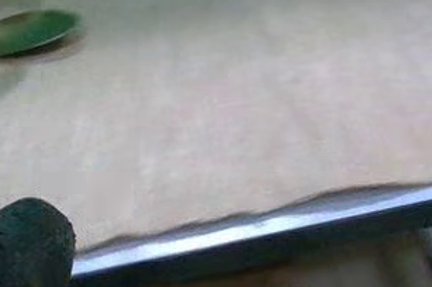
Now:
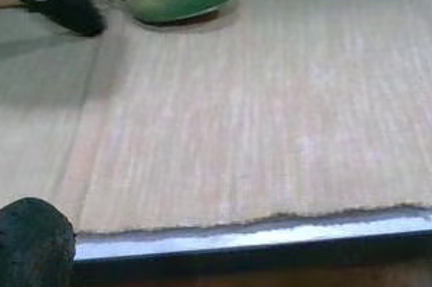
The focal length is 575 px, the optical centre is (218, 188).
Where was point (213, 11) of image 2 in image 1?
[57, 40]
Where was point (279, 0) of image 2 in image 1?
[123, 25]
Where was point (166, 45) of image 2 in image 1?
[10, 77]
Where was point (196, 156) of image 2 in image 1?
[39, 188]
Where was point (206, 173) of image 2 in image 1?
hidden
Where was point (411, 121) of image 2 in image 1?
[245, 133]
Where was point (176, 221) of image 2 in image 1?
hidden
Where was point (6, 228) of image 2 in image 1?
on the gripper
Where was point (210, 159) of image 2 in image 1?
[53, 189]
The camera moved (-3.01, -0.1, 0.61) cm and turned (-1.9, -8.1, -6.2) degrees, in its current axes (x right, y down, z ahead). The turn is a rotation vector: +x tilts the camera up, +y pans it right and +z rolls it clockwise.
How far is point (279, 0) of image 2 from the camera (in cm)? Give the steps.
Match in image 1: (123, 25)
Lens distortion: small
Corrected for the turn = (123, 25) rotated by (1.9, 8.1, 6.2) degrees = (224, 1)
Disparity in x = 224 - 279 = -55 px
Pixels from centre = 224 - 218 = 6 px
Depth = (focal length * move right - pixels from centre * move ahead) / disparity = (575 * (-3.01) - 6 * 0.61) / (-55) = (-1730.75 - 3.66) / (-55) = -1734.41 / (-55) = 31.5 cm
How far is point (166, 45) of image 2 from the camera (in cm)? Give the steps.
Match in image 1: (10, 77)
Lens distortion: small
Corrected for the turn = (10, 77) rotated by (1.9, 8.1, 6.2) degrees = (110, 45)
Disparity in x = 110 - 166 = -56 px
Pixels from centre = 110 - 218 = -108 px
Depth = (focal length * move right - pixels from centre * move ahead) / disparity = (575 * (-3.01) - (-108) * 0.61) / (-56) = (-1730.75 - (-65.88)) / (-56) = -1664.87 / (-56) = 29.7 cm
